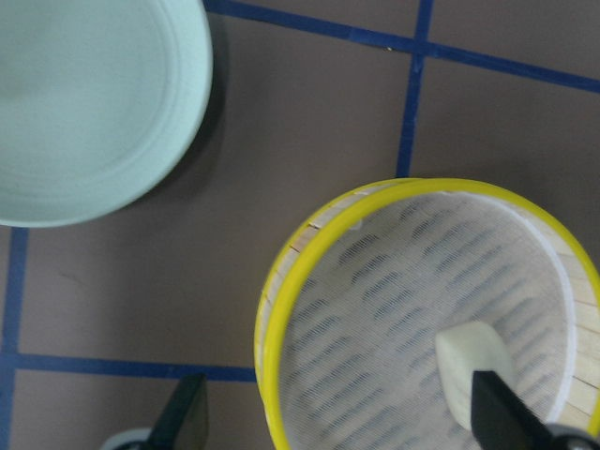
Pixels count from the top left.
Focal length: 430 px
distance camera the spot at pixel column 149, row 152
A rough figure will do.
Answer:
25 centimeters
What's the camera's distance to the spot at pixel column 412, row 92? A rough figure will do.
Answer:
30 centimeters
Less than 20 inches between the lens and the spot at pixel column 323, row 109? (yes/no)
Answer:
yes
